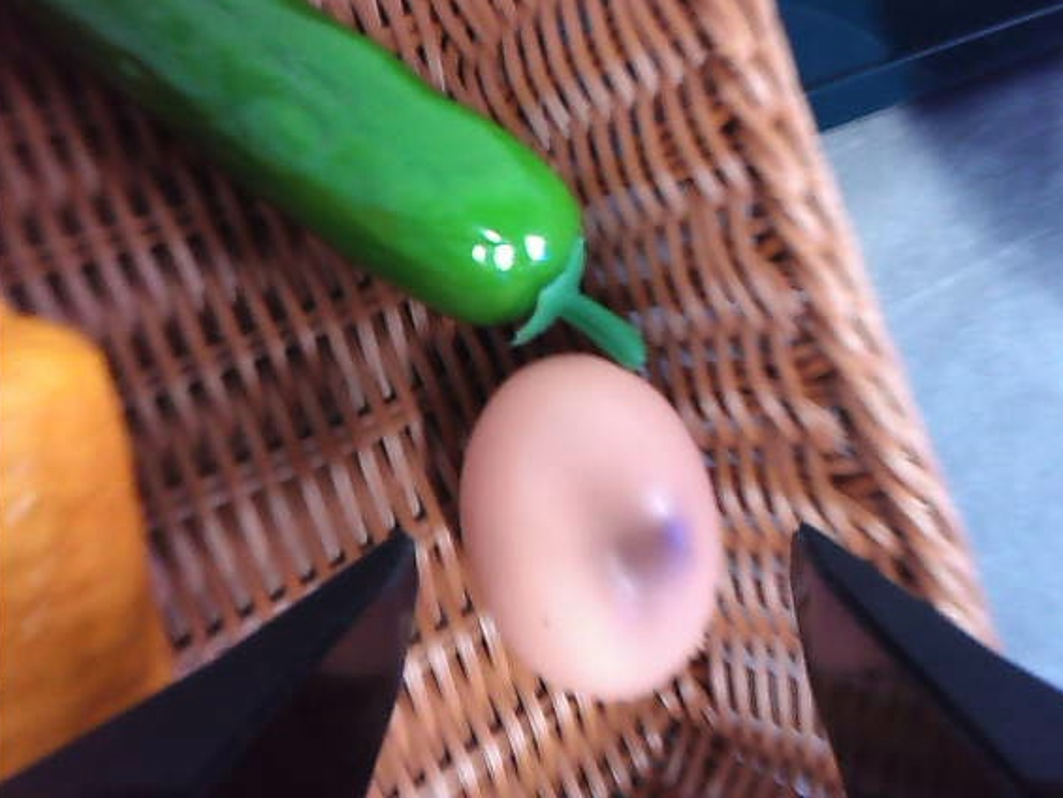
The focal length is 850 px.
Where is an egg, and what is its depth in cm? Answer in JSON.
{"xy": [589, 526], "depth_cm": 13.3}
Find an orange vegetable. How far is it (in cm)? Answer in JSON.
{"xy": [57, 537], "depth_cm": 10.1}
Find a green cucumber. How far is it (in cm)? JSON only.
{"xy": [301, 104], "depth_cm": 12.9}
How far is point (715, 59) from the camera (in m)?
0.14
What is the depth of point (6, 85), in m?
0.14
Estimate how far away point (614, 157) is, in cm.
15.5
